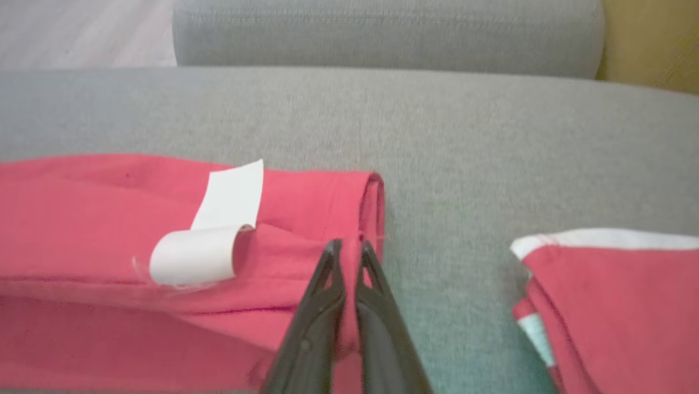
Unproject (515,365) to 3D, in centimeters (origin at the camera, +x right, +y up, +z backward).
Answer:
(7.3, -7.5, -13.5)

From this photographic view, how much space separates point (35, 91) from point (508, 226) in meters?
0.400

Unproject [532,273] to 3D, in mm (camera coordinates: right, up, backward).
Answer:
(75, -32, -129)

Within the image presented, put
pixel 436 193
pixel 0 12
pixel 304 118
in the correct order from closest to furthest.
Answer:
pixel 436 193 → pixel 304 118 → pixel 0 12

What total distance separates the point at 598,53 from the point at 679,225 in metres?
0.295

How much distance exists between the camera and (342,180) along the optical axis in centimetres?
14.4

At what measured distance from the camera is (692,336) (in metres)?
0.102

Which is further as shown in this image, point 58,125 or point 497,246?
point 58,125

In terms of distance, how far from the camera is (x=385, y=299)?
0.250 ft

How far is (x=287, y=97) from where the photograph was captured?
0.248 meters

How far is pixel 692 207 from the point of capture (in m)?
0.183

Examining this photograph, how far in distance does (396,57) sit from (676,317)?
35.1 cm

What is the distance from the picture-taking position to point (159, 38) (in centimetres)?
97.2

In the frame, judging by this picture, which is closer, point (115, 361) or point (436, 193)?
point (115, 361)

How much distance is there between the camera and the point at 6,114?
257 millimetres

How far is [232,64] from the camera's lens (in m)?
0.416

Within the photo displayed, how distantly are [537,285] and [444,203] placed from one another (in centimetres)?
6.9
